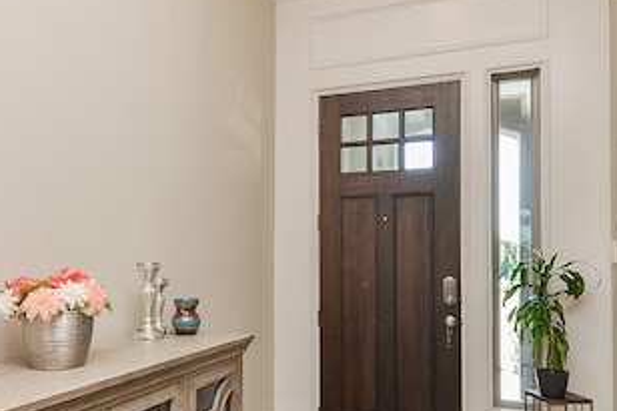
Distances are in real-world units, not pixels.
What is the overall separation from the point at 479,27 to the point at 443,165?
0.80 metres

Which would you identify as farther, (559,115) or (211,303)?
(559,115)

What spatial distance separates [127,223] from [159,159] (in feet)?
1.30

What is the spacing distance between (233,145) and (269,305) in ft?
3.57

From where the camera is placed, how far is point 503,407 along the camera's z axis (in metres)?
3.62

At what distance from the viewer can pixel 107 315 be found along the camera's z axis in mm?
2153

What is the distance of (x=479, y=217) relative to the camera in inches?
145

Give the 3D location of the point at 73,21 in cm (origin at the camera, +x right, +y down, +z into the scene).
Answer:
(-84, -65, 211)

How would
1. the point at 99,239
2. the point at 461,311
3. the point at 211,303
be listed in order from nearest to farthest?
the point at 99,239, the point at 211,303, the point at 461,311

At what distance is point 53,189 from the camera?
194cm

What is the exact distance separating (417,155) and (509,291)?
1001mm

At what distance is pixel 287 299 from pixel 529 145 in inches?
66.9

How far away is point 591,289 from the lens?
348 cm

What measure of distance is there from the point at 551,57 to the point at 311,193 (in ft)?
4.97

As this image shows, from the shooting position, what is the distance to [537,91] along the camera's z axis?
379 cm

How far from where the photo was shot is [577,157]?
11.7 ft

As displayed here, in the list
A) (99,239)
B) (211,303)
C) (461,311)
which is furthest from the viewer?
(461,311)

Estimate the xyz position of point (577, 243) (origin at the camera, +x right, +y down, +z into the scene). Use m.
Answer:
(1.42, 0.23, 3.52)

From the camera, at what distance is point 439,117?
3.79 metres

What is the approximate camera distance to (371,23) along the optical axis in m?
3.96

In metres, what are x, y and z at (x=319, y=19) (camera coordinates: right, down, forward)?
(0.04, -1.17, 4.06)

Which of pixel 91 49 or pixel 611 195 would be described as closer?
pixel 91 49
